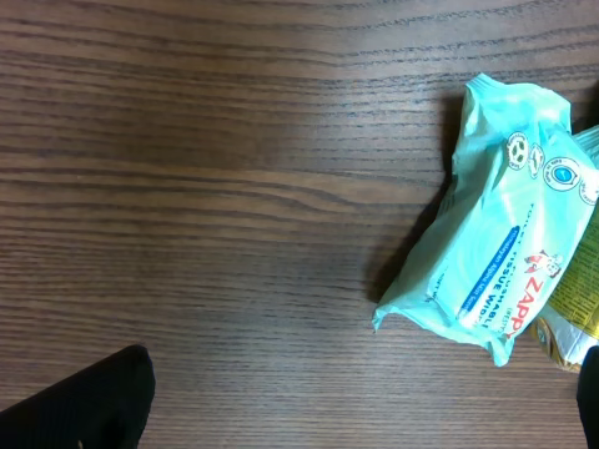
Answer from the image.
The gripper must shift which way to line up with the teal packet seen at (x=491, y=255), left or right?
right
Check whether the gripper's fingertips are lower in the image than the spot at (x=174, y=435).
no
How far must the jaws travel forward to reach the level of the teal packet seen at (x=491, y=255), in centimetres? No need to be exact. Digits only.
8
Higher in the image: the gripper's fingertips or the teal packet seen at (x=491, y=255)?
the teal packet seen at (x=491, y=255)
